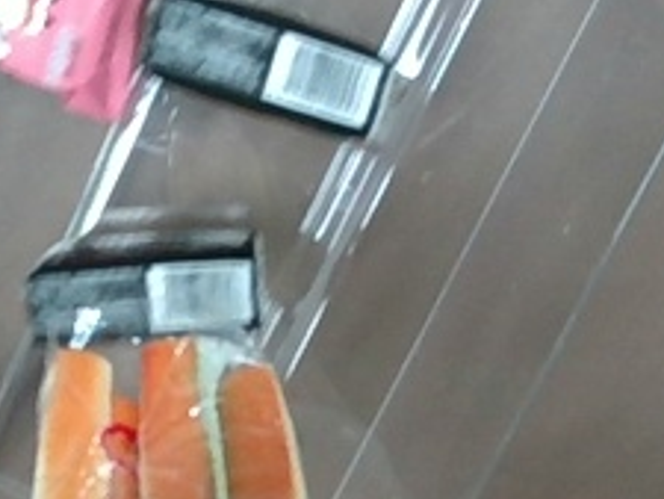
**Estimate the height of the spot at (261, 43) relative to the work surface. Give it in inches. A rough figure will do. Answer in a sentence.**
Measured up from the work surface, the spot at (261, 43) is at 6 inches.

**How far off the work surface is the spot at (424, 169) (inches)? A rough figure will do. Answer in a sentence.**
Relative to the work surface, the height of the spot at (424, 169) is 0 inches.

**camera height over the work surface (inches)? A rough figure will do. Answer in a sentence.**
The camera is 20 inches above the work surface.

